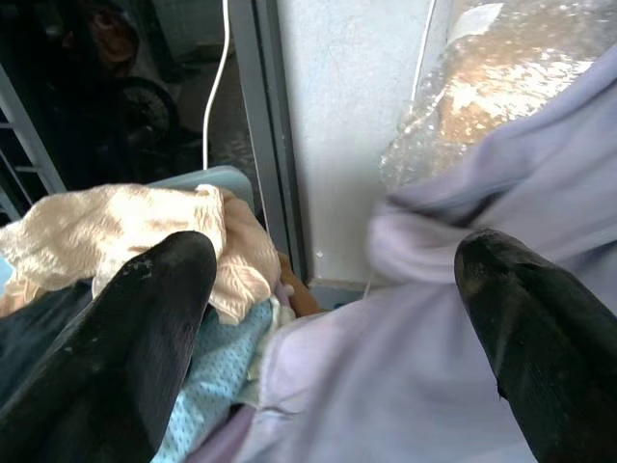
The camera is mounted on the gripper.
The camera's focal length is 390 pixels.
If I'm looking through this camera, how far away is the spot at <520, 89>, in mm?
219
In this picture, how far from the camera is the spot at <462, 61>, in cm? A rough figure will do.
24
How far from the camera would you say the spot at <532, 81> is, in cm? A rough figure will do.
22
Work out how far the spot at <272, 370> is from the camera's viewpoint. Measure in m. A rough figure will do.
0.26
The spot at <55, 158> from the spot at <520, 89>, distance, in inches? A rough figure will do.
42
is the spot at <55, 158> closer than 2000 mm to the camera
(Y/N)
Y
